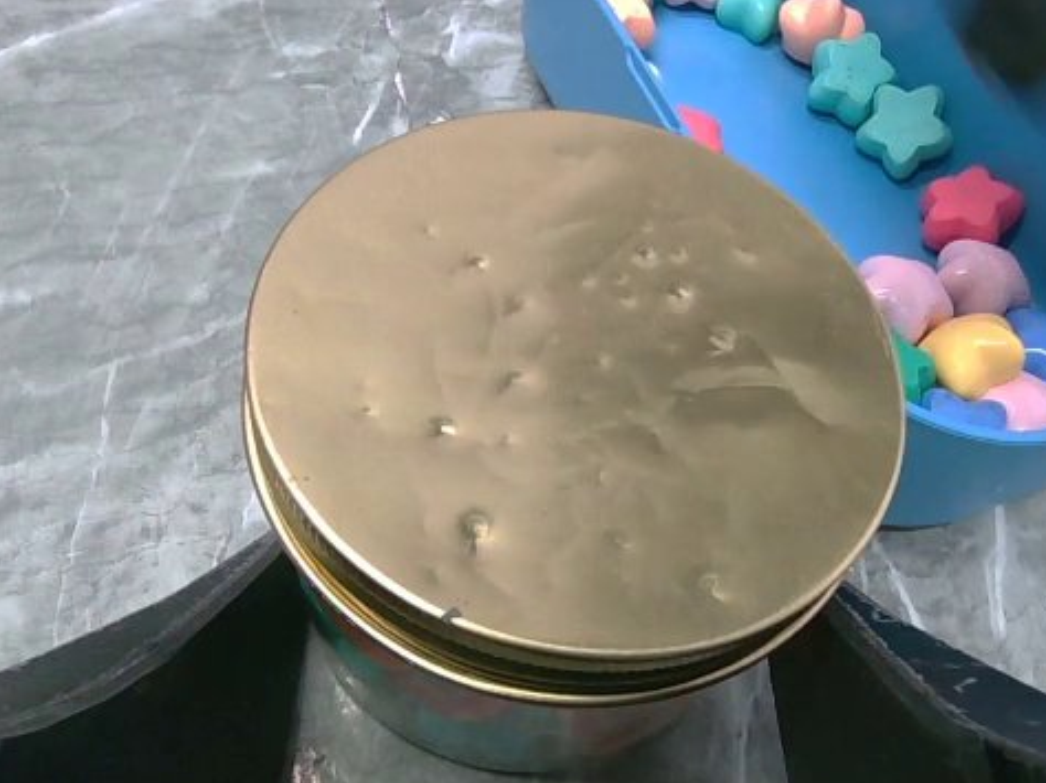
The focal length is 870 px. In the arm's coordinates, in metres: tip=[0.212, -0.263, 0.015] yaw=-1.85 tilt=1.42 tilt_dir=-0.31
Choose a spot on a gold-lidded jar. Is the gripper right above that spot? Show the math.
Gold-lidded jar: pixel (574, 411)
Where the gripper would land: (545, 562)
Error right in the picture ~ -0.007 m (measured in the arm's xy plane; from this camera angle, the point appears right of the landing spot)
Error up in the picture ~ -0.005 m (measured in the arm's xy plane; from this camera angle, the point appears above the landing spot)
Picture right, in the arm's axes = (cos(yaw), sin(yaw)) = (cos(-1.85), sin(-1.85)) = (-0.276, -0.961)
Picture up, in the arm's axes = (-sin(yaw), cos(yaw)) = (0.961, -0.276)
Move = error right * picture right + error up * picture up = -0.007 * (-0.276, -0.961) + (-0.005) * (0.961, -0.276) = (-0.003, 0.008) m
Goal = tip + move = (0.212, -0.263) + (-0.003, 0.008) = (0.209, -0.255) m
Distance to move = sqrt((-0.003)**2 + 0.008**2) = 0.009 m
Lined up (within 0.02 m)? 0.009 < 0.02, so yes
